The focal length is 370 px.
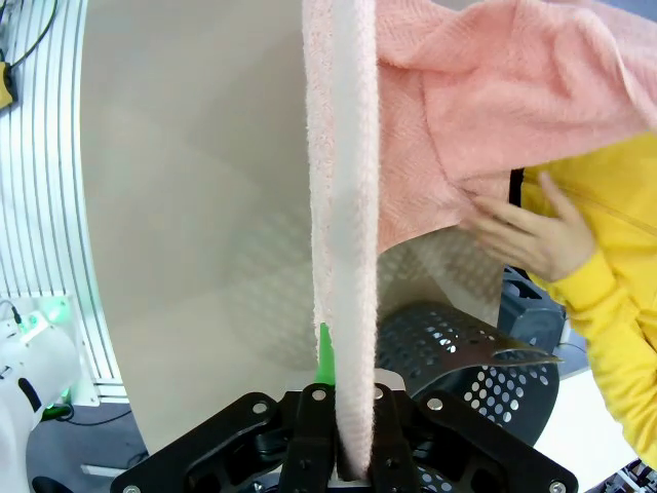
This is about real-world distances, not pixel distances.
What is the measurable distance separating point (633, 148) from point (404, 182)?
0.923 feet

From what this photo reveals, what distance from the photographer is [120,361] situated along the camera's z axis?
46.9 centimetres

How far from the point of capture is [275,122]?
1.418 feet

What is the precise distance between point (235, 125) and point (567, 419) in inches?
35.91

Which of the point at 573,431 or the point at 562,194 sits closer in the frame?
the point at 562,194

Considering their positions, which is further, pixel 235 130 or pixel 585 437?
pixel 585 437

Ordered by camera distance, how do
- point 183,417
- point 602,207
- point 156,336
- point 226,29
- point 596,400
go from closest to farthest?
point 602,207 → point 226,29 → point 156,336 → point 183,417 → point 596,400

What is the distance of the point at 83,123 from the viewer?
0.39 meters

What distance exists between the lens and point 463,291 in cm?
53.3

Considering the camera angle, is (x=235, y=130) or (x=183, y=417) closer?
(x=235, y=130)

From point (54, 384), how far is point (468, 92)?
0.77m

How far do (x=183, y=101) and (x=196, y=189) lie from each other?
113 mm

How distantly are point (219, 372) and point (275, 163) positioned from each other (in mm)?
300

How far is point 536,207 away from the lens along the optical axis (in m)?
0.47

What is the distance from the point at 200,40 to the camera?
390mm

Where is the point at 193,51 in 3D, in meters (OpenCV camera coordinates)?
(-0.169, -0.249, 0.392)

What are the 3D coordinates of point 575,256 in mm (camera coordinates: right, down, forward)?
(284, 4, 364)

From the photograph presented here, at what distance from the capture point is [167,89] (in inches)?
15.68

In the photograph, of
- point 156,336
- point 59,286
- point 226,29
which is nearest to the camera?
point 226,29

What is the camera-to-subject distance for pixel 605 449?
2.602 feet

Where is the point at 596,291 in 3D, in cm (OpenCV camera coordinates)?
(31.4, 4.5, 35.5)

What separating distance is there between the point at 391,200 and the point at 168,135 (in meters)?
0.29

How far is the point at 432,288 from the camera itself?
522 mm
